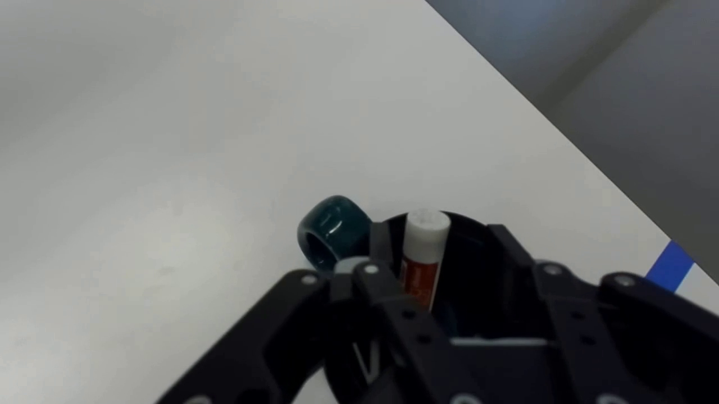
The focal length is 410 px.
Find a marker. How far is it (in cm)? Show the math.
Location: (425, 241)
Opposite edges: (402, 253), (442, 262)
Apparent size = sqrt((442 - 402)^2 + (262 - 253)^2) = 41 px
Physical size: about 1.7 cm
Depth = focal length * physical size / apparent size = 410 * 1.7 / 41 = 17.0 cm
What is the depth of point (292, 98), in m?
0.304
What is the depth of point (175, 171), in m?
0.271
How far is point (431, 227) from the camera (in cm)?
17.2
